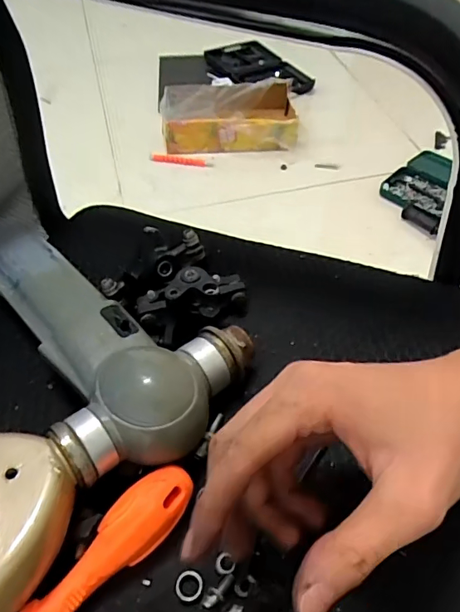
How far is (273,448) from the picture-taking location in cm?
19.5

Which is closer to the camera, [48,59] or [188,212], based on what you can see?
[188,212]

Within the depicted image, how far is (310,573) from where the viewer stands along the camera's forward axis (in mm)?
175

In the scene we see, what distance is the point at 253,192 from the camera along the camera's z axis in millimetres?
1308

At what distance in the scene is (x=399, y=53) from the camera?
0.277 meters

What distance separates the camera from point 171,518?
0.262 m

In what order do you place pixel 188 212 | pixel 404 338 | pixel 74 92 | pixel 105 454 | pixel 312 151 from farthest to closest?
1. pixel 74 92
2. pixel 312 151
3. pixel 188 212
4. pixel 404 338
5. pixel 105 454

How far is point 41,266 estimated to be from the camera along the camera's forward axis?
373 mm

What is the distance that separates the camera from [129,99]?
1350 mm

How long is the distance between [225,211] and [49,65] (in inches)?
28.02

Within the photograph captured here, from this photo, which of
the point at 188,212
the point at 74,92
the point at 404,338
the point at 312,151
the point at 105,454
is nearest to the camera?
the point at 105,454

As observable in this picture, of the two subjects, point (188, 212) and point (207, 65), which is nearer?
point (188, 212)

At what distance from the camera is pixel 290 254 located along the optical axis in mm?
413

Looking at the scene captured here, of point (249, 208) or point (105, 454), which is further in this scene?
point (249, 208)

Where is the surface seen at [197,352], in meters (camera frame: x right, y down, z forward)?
(-0.021, 0.030, 0.310)

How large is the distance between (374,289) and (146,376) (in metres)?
0.199

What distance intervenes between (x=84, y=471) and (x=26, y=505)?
0.033m

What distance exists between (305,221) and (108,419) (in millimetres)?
958

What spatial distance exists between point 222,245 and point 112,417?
0.200m

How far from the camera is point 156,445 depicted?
27.1cm

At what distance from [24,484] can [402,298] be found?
292 mm

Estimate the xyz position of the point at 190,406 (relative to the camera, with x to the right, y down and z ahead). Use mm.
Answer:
(-23, 58, 279)

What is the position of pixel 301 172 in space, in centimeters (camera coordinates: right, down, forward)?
(18.6, -34.7, 124.6)
